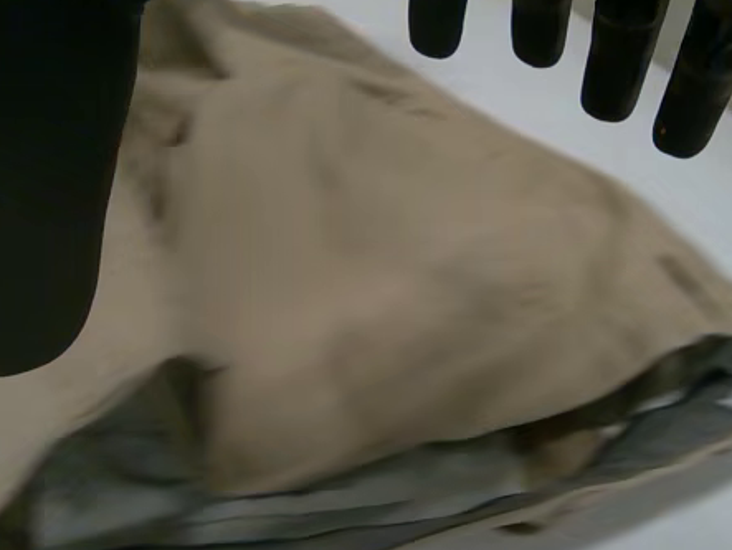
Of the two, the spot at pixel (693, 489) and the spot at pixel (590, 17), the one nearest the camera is the spot at pixel (693, 489).
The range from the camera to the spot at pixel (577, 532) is 25.1 centimeters.
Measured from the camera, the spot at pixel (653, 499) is 27.4 centimeters away.
